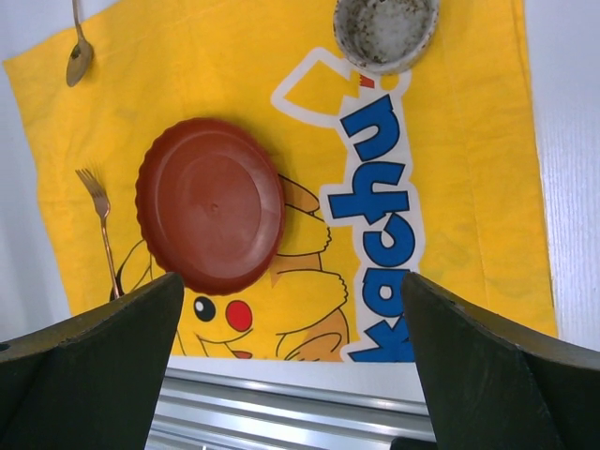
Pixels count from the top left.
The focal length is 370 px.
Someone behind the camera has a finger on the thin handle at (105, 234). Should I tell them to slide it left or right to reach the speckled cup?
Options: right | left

right

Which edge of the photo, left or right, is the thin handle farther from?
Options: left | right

right

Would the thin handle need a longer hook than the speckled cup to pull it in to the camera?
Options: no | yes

yes

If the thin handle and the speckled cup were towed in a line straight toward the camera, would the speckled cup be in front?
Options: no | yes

yes

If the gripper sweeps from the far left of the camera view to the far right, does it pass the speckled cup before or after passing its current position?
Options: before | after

after

